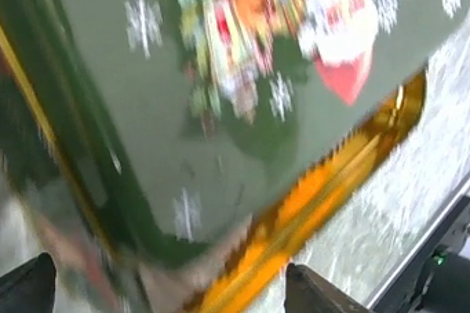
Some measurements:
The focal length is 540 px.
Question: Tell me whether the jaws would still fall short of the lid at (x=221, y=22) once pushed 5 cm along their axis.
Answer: no

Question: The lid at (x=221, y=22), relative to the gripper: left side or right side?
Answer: The lid at (x=221, y=22)? right.

